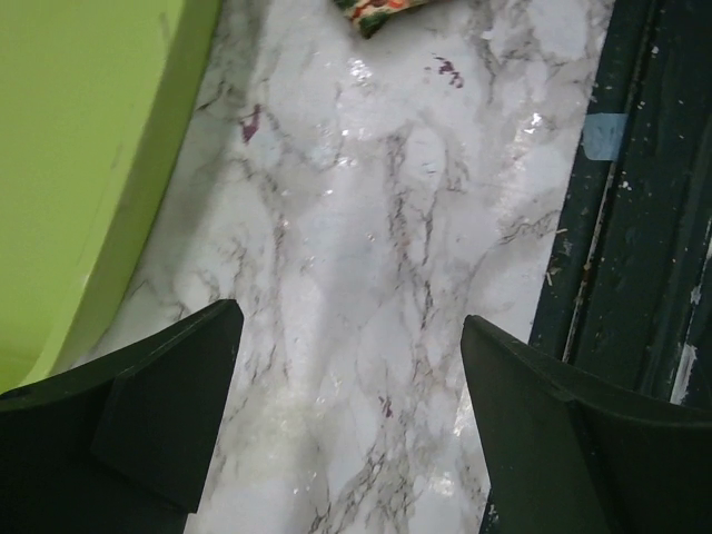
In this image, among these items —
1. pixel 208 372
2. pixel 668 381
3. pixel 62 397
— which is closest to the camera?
pixel 62 397

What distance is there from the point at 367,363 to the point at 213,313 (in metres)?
0.162

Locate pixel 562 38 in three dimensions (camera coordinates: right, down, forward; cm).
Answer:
(13.1, -15.1, 27.7)

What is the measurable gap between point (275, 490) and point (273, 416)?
4.8 cm

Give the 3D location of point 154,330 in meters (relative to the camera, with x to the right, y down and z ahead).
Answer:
(-0.135, 0.039, 0.286)

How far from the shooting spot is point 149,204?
10.25 inches

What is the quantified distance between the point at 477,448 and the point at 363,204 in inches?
6.77

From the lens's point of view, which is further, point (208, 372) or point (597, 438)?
point (208, 372)

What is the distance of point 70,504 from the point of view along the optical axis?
2.90 inches

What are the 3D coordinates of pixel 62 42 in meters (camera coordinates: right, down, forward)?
(-0.202, -0.157, 0.294)

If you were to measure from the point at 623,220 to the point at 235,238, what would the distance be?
25.0 centimetres

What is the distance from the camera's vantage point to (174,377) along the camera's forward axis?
10.6cm

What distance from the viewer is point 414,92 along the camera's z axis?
281 mm

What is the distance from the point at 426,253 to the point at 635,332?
0.460ft

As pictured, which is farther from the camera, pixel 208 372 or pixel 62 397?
pixel 208 372

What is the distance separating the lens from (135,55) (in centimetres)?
29.1

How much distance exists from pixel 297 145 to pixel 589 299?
8.35 inches

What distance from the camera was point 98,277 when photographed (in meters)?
0.218

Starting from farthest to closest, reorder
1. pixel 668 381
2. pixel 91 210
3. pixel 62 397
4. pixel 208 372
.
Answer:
pixel 91 210 > pixel 668 381 > pixel 208 372 > pixel 62 397

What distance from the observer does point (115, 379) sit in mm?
85

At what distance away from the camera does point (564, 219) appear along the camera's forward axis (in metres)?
0.276

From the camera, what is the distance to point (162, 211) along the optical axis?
11.32 inches

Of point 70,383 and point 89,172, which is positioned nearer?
point 70,383
